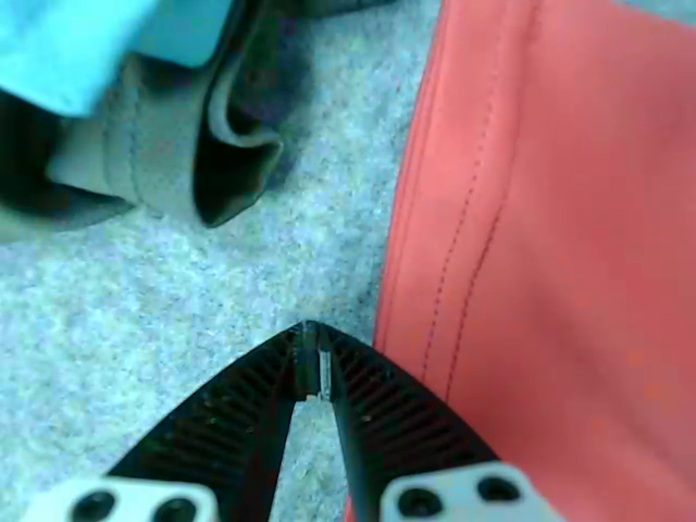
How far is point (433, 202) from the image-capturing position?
0.112 m

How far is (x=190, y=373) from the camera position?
12.5 cm

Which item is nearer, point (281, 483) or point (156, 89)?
point (156, 89)

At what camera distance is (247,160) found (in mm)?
105

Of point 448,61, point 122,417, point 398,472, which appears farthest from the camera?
point 122,417

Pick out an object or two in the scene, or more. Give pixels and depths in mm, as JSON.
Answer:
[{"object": "red shirt", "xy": [544, 239], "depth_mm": 112}]

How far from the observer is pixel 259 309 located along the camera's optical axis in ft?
0.394

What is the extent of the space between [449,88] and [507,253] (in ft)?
0.128

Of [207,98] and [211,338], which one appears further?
[211,338]

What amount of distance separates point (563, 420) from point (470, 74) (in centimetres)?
8.4

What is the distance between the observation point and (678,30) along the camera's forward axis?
10.3 cm

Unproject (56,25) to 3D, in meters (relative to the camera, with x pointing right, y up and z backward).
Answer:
(-0.034, 0.028, -0.060)

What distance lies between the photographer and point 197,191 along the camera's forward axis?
9.8 centimetres

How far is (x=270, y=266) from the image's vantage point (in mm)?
118

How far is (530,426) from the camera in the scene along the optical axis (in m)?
0.120

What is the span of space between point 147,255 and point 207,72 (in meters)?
0.052

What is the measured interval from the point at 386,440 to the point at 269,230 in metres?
0.055

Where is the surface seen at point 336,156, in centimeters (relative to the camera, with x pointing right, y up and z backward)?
(0.0, 2.2, -11.1)
